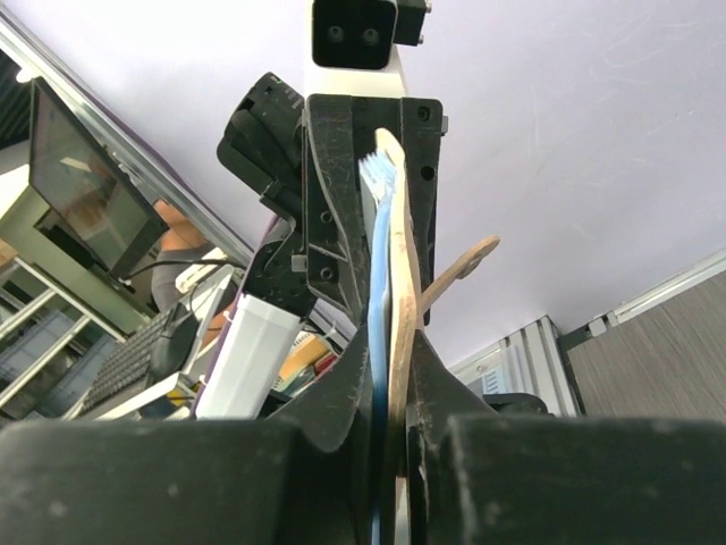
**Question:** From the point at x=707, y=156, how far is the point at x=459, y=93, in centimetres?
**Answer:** 33.3

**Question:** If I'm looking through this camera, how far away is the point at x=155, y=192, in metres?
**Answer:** 0.718

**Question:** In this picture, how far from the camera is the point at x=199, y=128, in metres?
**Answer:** 0.687

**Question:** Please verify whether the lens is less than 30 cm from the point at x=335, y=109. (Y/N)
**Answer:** Y

